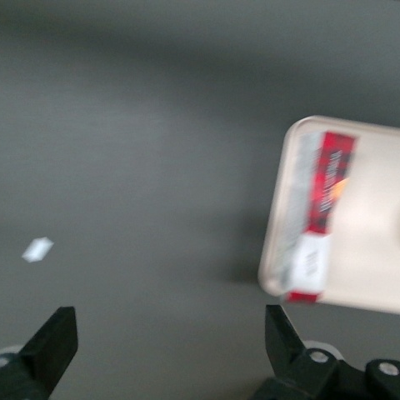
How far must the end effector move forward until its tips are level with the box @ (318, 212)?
214 mm or so.

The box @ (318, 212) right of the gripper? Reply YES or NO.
YES

